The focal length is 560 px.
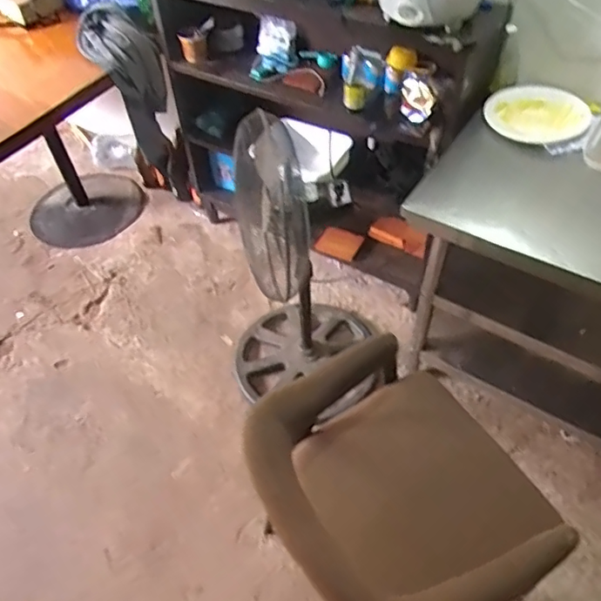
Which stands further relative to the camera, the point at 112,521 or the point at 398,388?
the point at 112,521

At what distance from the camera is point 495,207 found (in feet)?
4.496

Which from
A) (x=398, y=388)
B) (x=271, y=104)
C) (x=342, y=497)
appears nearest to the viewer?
(x=342, y=497)

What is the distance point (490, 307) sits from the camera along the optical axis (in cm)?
194.8

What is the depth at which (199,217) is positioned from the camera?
2662 mm

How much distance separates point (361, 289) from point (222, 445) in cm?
82.1

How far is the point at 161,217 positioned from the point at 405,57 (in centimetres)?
131.4

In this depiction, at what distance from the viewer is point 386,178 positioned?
200.0 centimetres

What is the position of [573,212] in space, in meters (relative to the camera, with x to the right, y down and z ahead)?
(0.664, -0.215, 1.362)

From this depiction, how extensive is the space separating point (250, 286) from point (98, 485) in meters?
0.962

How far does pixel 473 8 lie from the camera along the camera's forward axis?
4.323 ft

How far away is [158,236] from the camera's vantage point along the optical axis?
2522mm

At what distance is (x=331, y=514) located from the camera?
1.132m

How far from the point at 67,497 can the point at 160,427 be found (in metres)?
0.336

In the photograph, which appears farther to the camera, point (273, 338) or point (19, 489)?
point (273, 338)

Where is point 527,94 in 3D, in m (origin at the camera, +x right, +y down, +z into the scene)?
(0.610, -0.554, 1.508)

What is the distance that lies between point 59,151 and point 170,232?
571mm

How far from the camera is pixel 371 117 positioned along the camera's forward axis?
5.645 feet

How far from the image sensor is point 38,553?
1.578m

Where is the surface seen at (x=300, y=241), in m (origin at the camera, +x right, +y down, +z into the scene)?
(-0.001, -0.148, 1.413)

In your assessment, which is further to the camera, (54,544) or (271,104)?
(271,104)

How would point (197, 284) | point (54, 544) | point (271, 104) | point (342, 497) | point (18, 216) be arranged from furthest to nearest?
point (18, 216)
point (197, 284)
point (271, 104)
point (54, 544)
point (342, 497)

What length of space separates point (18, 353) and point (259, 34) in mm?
1466
